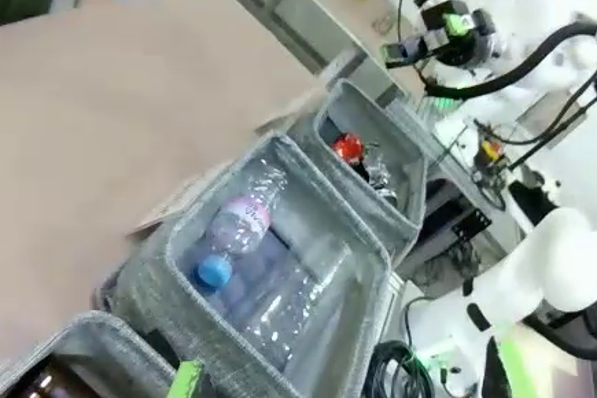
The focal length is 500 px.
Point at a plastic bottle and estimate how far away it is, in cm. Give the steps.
Location: (239, 225)
Edge pixels: (218, 210), (261, 240)
Size in the image = √((261 − 218)² + (240 − 210)²) = 52 px
Real size ≈ 6.1 cm
Distance = focal length × real size ÷ size in the image = 500 × 6.1 ÷ 52 = 58.7 cm
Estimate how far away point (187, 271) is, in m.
0.489
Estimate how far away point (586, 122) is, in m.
2.478
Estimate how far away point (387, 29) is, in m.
2.039
